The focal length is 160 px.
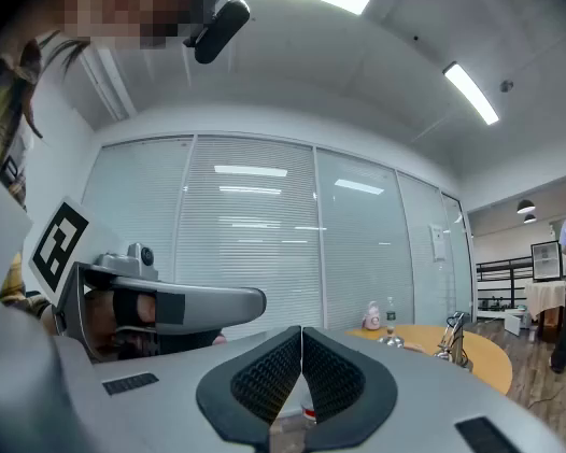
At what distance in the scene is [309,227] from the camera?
1269mm

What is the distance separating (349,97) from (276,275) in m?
2.62

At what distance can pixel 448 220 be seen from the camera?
5.947 feet

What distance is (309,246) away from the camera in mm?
1226

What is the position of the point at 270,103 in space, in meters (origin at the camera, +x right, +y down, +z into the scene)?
(-0.163, -1.354, 1.611)

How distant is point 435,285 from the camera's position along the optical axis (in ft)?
4.67

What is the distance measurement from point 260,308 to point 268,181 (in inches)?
50.15

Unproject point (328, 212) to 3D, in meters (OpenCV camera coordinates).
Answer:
(0.384, -0.123, 1.341)

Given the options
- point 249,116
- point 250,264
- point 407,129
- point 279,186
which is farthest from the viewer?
point 407,129

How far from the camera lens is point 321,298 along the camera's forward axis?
1132 mm

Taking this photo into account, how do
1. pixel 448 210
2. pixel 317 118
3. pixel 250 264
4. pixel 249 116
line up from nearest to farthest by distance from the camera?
1. pixel 250 264
2. pixel 249 116
3. pixel 317 118
4. pixel 448 210

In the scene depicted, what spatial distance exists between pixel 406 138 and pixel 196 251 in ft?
10.35

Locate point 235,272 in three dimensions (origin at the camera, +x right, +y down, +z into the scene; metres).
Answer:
(-0.332, 0.311, 1.075)

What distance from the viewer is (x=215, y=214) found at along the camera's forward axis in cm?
116.2

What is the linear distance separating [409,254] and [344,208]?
0.93m

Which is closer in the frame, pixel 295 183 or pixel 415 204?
pixel 295 183

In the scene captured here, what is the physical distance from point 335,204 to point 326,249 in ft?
1.34

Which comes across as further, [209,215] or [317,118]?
[317,118]

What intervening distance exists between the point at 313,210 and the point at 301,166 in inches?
16.76

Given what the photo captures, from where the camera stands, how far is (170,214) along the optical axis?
1.10m

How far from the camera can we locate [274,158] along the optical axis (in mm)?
1385

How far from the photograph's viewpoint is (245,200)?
4.038 feet

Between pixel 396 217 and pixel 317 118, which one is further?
pixel 317 118
